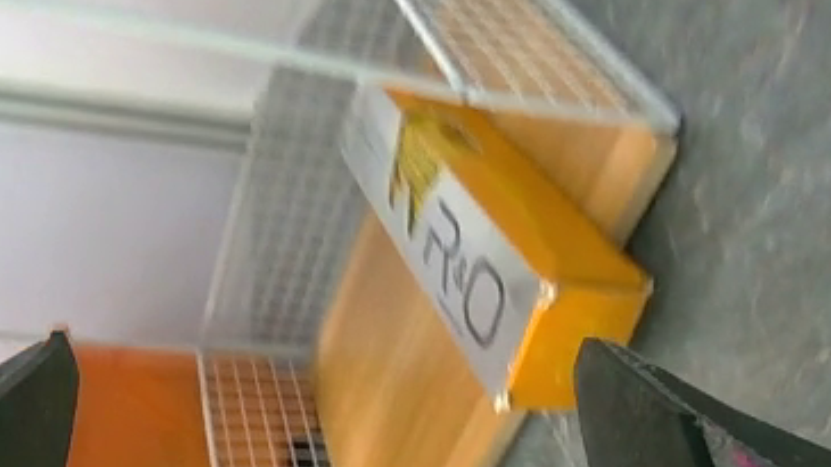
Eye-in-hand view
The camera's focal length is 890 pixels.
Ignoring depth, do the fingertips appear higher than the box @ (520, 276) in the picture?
no

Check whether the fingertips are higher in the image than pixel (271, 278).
no

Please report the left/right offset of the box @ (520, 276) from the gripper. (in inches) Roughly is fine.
right 2

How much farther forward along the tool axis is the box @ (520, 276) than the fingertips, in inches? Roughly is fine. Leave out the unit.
3

